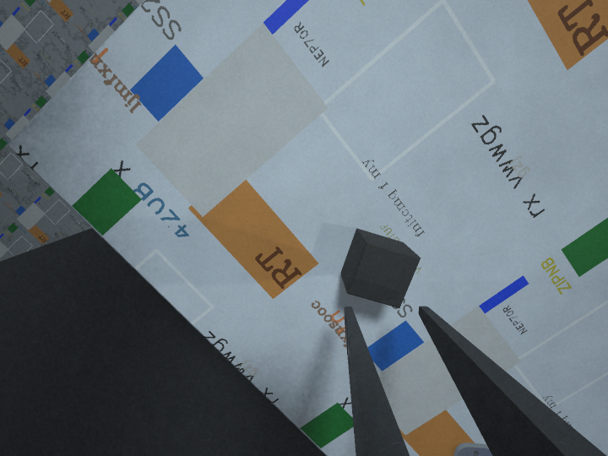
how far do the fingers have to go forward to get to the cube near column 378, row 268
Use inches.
0.5 in
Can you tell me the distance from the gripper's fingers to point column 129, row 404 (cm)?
31.7 cm
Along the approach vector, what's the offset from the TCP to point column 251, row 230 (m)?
0.039 m
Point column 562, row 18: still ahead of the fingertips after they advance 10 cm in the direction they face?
no
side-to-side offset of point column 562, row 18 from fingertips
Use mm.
86 mm to the right
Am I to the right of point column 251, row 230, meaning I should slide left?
yes
